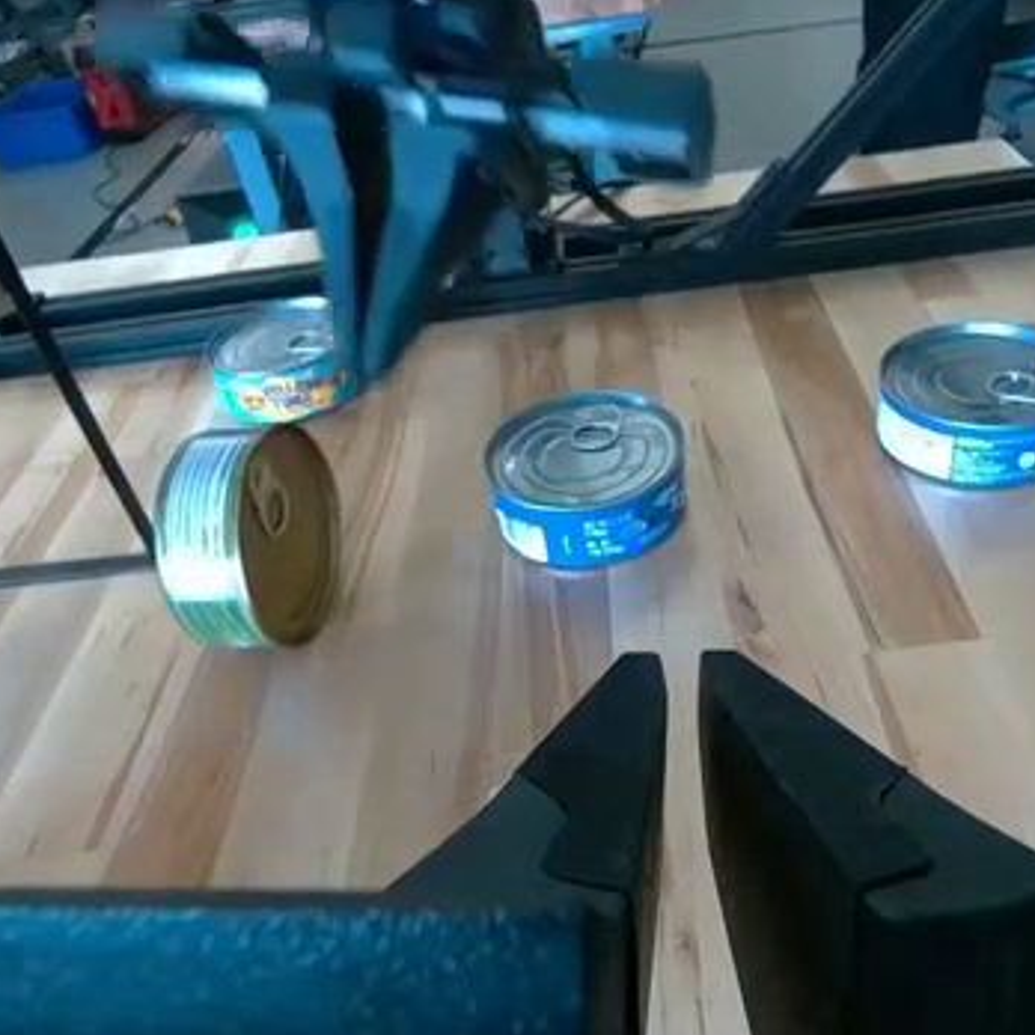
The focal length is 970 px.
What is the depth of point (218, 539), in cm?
32.8
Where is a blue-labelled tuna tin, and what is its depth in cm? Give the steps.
Position in the image: (584, 459)
Edges: (489, 478), (682, 478)
Span in the image = 682 - 489 = 193 px
True span ~ 8.0 cm
Distance from the camera = focal length * true span / span in the image = 970 * 8.0 / 193 = 40.2 cm
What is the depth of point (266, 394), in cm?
50.4
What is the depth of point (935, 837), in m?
0.064
